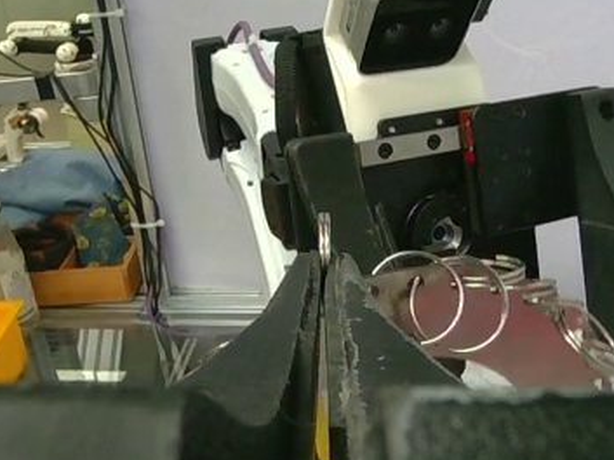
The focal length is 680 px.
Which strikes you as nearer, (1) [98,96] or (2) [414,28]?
(2) [414,28]

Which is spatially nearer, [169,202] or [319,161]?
[319,161]

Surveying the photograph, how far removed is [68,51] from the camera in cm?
177.4

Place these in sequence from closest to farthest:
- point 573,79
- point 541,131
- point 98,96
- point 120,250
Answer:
point 541,131 < point 573,79 < point 98,96 < point 120,250

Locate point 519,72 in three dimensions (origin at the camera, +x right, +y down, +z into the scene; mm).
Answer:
(235, -175, 737)

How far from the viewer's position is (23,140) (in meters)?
1.356

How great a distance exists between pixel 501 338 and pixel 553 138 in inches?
3.36

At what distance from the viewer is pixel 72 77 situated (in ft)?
2.549

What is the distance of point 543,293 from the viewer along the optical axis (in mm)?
231

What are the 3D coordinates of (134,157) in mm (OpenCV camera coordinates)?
(-208, -88, 827)

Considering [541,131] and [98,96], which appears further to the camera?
[98,96]

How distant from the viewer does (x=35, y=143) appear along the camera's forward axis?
136.5 cm

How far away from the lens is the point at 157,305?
901 millimetres

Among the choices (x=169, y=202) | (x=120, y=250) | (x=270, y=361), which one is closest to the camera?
(x=270, y=361)

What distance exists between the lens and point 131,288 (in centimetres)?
90.6

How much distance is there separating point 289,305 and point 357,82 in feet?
0.518

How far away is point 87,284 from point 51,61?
1178 millimetres

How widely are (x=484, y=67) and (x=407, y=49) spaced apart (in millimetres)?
530

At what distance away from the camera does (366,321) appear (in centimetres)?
10.3

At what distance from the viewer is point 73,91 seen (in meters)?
0.785

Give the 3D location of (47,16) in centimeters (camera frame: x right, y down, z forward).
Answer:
(-88.7, -73.0, 230.3)

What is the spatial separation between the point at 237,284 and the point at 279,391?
842 millimetres

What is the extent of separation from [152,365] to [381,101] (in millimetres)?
618
